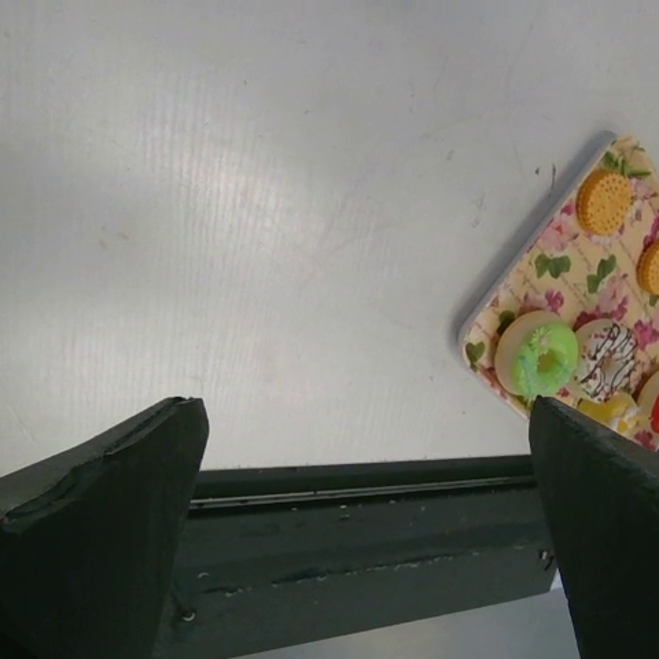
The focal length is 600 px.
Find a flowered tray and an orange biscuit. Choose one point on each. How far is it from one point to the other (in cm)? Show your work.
Flowered tray: pixel (569, 278), depth: about 47.5 cm
Orange biscuit: pixel (606, 192), depth: about 45.0 cm
Difference across the image: about 6.5 cm
Depth difference = 47.5 - 45.0 = 2.5 cm
Distance = sqrt(difference across the image^2 + depth difference^2) = sqrt(6.5^2 + 2.5^2) = 7.0 cm
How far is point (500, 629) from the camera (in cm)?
60.6
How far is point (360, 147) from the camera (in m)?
0.364
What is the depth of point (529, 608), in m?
0.618
